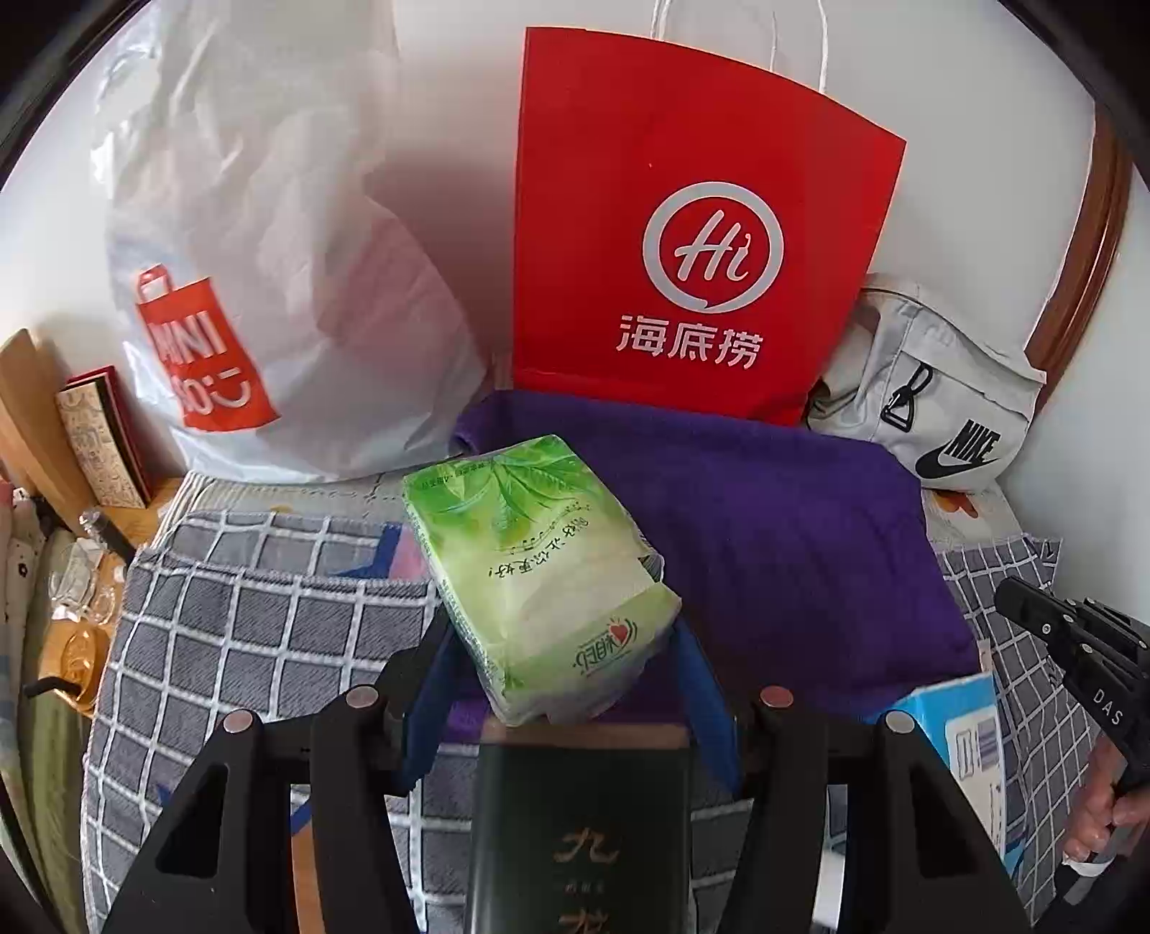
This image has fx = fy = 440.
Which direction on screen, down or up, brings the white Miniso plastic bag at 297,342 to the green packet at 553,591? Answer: down
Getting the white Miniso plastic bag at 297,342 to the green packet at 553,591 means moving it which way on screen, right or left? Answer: right
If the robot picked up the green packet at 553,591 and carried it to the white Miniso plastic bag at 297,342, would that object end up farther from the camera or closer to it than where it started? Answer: farther
